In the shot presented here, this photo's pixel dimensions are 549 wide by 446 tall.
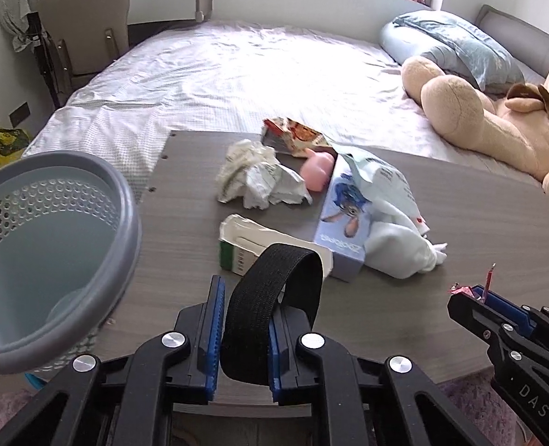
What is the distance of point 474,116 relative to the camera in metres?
0.555

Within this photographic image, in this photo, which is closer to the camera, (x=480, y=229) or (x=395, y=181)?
(x=395, y=181)

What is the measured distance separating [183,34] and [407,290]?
1.364 metres

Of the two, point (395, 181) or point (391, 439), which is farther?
point (395, 181)

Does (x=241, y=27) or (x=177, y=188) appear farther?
(x=241, y=27)

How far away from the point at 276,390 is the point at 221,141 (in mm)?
320

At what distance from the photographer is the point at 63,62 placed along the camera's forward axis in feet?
2.955

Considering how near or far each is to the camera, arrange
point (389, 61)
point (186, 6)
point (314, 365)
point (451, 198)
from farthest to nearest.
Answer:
point (389, 61) > point (186, 6) > point (451, 198) > point (314, 365)

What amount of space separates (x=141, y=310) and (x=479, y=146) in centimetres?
87.7

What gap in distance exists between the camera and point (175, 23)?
3.831ft

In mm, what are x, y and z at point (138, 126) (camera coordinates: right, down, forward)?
(-268, -196, 504)

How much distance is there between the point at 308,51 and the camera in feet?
3.398

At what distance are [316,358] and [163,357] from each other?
0.042 meters

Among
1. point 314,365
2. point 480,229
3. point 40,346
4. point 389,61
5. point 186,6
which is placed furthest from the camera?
point 389,61

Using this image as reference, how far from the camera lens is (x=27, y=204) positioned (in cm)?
27.2

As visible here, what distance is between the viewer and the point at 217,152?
32.6 centimetres

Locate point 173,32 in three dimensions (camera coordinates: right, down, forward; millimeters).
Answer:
(-455, -915, 1080)

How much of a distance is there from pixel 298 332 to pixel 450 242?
27.5 cm

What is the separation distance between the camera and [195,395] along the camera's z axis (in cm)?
6.3

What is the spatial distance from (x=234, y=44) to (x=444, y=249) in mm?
1086

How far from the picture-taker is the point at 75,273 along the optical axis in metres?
0.379

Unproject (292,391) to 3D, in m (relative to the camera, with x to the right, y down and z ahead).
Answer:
(0.006, 0.044, 0.065)

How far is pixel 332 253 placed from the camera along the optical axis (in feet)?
0.699
